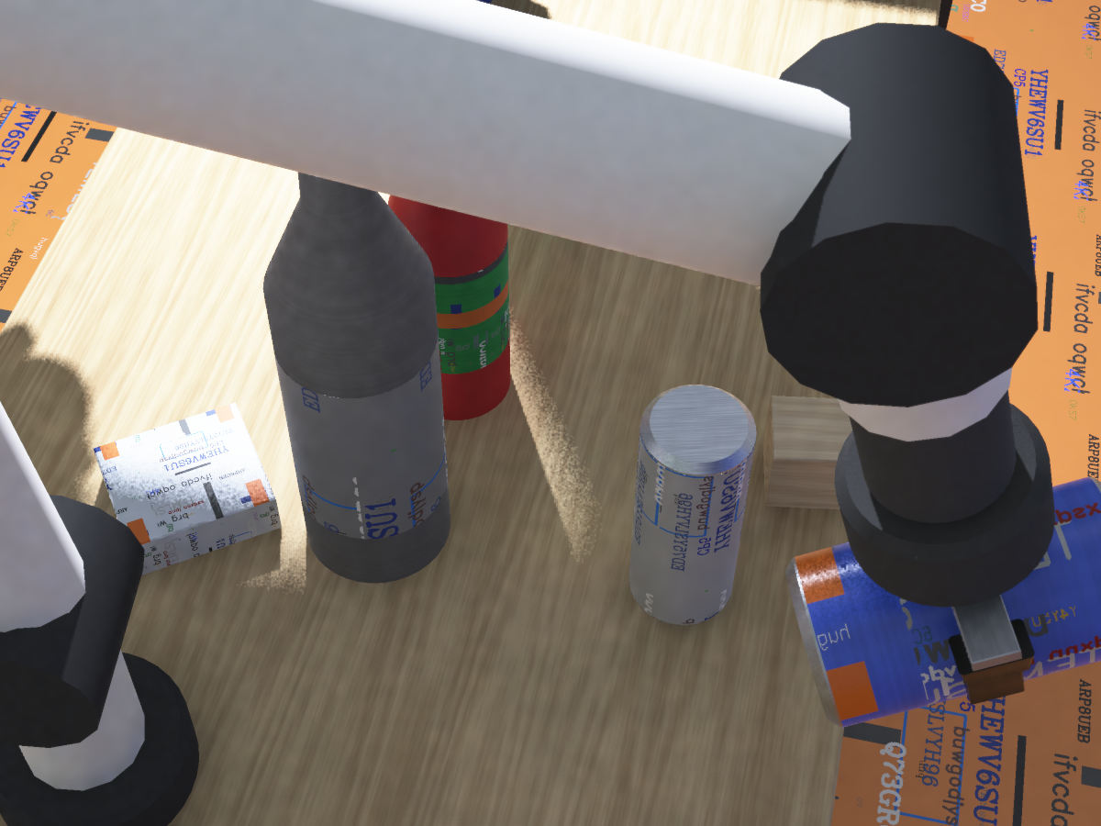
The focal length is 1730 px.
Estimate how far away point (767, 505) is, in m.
0.921
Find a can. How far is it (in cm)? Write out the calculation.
Pixel: (690, 502)
Edges: (635, 500), (744, 509)
Size in pixels = √((744 - 635)² + (509 - 500)²) = 109 px
True size ≈ 5.1 cm
Distance from the camera = focal length · true size / size in pixels = 1730 · 5.1 / 109 = 80.9 cm
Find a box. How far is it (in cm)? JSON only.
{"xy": [189, 486], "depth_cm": 89.6}
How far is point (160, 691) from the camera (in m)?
0.810
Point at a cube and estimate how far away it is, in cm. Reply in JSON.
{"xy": [803, 452], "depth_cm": 89.2}
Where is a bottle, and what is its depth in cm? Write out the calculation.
Pixel: (361, 382)
Edges: (279, 381), (439, 370)
Size in pixels = √((439 - 279)² + (381 - 370)²) = 160 px
True size ≈ 7.3 cm
Distance from the camera = focal length · true size / size in pixels = 1730 · 7.3 / 160 = 78.9 cm
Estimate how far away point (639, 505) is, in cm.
82.0
